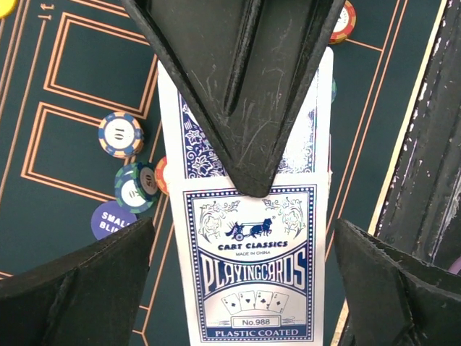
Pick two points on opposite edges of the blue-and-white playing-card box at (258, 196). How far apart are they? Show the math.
True size ≈ 6.3 cm
Endpoints: (170, 198), (327, 196)
Apparent size = √((327 - 170)² + (198 - 196)²) = 157 px
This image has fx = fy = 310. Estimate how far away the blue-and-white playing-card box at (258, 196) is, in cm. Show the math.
Depth = focal length × true size / apparent size = 310 × 6.3 / 157 = 12.4 cm
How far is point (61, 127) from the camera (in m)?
0.31
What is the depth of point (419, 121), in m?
0.31
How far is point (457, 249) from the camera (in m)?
0.31
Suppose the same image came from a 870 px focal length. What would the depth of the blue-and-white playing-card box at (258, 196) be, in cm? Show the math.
Depth = focal length × true size / apparent size = 870 × 6.3 / 157 = 34.9 cm
